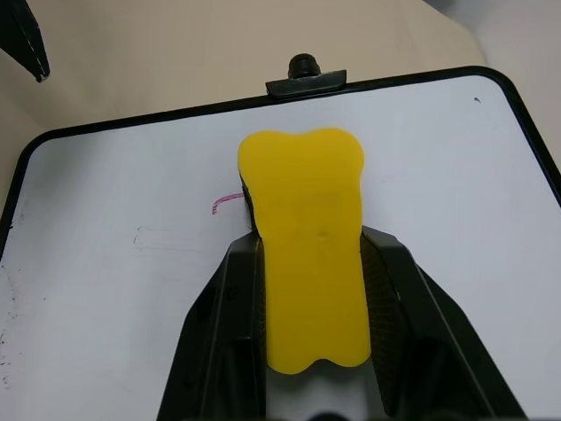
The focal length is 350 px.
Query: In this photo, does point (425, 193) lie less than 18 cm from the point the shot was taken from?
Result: Yep
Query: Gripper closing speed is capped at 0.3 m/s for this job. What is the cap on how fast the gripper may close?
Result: The gripper's closing speed is capped at 0.3 m/s.
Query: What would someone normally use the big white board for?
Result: It is normally used for writing or drawing with markers that can be wiped off.
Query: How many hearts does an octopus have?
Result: Three hearts
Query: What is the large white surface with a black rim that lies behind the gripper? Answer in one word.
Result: Whiteboard
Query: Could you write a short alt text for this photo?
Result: A black gripper holds a yellow object above a white board with a black border and a few faint marks.
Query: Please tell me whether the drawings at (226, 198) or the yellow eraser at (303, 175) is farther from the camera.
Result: The drawings
